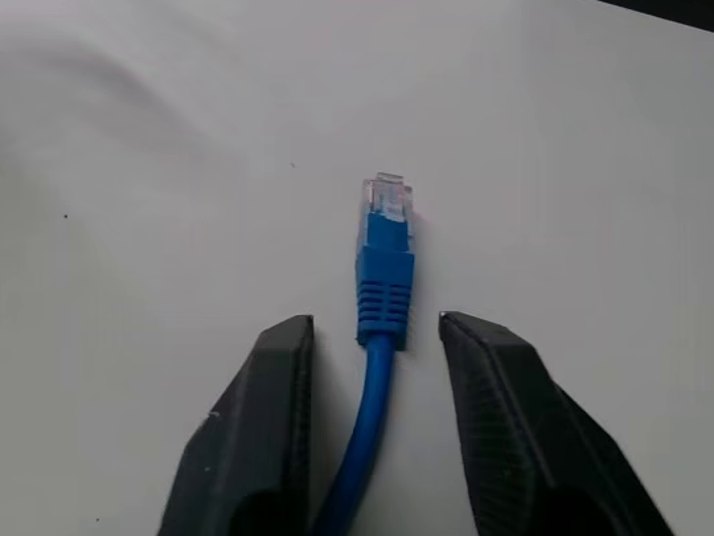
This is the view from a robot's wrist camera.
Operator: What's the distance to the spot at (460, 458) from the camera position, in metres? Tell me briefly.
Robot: Around 0.089 meters.
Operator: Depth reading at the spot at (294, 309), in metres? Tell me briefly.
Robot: About 0.108 meters.
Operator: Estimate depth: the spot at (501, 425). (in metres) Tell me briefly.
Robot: Close to 0.068 meters.
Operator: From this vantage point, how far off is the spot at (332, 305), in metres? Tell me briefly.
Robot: I'd say 0.109 meters.
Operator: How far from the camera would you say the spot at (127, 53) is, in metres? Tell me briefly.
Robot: About 0.173 meters from the camera.
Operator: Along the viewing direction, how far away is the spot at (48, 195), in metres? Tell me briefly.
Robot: It's 0.128 meters away.
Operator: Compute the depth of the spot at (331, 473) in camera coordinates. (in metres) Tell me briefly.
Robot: Roughly 0.086 meters from the viewpoint.
